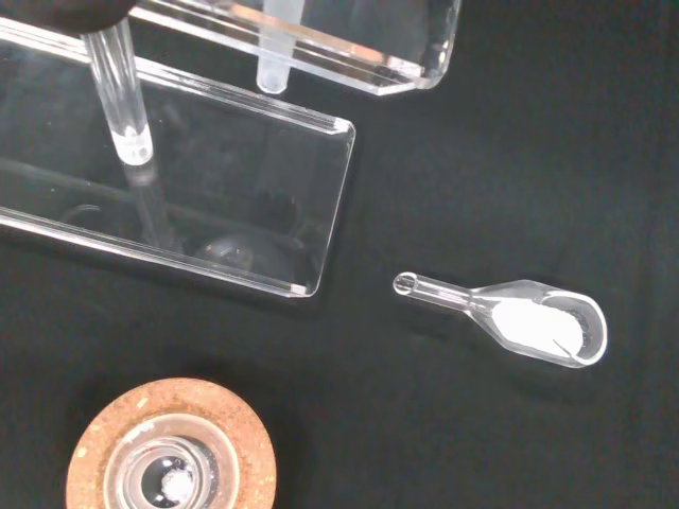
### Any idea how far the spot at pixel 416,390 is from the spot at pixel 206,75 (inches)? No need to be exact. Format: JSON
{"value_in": 7}

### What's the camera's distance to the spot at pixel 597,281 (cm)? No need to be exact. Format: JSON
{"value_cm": 34}

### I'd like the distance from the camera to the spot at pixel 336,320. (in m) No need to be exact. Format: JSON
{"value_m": 0.31}

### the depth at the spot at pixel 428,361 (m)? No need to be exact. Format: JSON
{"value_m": 0.31}

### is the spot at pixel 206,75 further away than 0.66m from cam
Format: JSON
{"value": false}

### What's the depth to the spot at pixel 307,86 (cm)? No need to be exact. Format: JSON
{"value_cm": 34}

